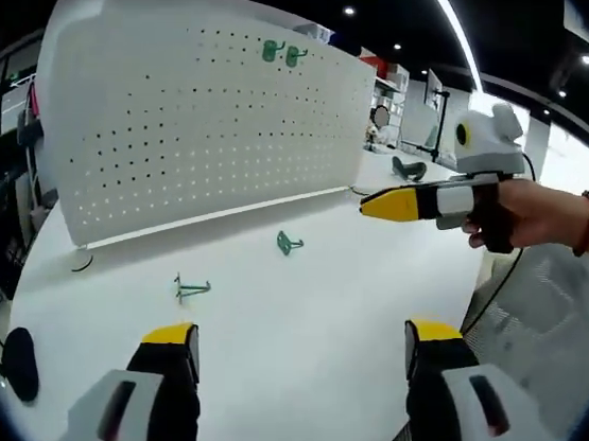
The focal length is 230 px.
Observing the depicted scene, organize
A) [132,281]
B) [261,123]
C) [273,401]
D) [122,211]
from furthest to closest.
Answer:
[261,123]
[122,211]
[132,281]
[273,401]

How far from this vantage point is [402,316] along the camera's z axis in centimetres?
24.3

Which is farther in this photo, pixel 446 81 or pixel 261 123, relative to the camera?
pixel 446 81

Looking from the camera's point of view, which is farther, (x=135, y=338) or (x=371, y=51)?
(x=371, y=51)

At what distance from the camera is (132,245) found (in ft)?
0.973

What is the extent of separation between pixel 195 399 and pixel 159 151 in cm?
33.5

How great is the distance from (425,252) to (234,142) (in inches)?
16.19

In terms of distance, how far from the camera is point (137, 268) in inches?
10.09

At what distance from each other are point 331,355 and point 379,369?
5.3cm

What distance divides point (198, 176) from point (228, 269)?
0.172 meters

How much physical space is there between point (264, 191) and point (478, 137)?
1.288 ft

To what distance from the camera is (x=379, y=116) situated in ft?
7.262

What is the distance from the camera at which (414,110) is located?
14.399 ft

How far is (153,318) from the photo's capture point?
0.197 metres

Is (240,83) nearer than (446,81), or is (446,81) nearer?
(240,83)

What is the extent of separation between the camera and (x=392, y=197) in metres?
0.172

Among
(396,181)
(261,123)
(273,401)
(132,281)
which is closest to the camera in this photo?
(273,401)

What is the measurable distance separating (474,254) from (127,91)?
72.6 centimetres

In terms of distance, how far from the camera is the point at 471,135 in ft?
0.500

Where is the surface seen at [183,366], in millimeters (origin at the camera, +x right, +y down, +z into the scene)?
(-44, 57, 66)

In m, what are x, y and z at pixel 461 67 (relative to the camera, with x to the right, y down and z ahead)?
(3.548, -3.296, 2.927)

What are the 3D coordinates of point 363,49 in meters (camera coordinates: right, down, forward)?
(1.407, -3.546, 3.484)

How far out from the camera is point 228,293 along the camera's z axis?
254 mm
